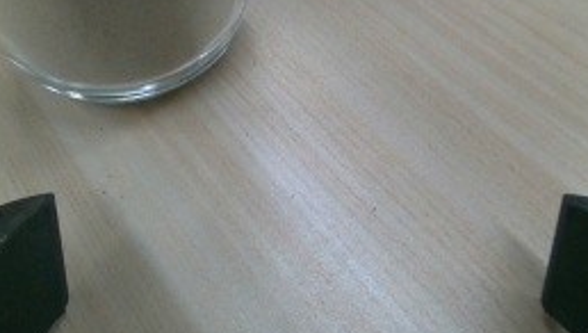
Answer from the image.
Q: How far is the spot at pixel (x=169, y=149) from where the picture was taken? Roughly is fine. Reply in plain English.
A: Around 0.15 m.
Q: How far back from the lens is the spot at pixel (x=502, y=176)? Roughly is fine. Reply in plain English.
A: 0.15 m or so.
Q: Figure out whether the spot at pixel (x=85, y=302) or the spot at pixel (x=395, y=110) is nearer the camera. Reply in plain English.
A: That's the spot at pixel (x=85, y=302).
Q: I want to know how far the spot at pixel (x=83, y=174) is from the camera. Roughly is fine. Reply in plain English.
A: The depth is 0.14 m.
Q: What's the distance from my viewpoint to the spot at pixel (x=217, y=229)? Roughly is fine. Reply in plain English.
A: Maybe 0.14 m.
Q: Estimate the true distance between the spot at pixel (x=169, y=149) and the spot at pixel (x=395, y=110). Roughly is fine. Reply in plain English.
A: About 0.07 m, straight-line.
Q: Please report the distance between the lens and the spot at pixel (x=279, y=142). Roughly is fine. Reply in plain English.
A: 0.15 m.
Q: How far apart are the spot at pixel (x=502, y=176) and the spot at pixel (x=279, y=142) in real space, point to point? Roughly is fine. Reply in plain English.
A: Straight line: 0.07 m.
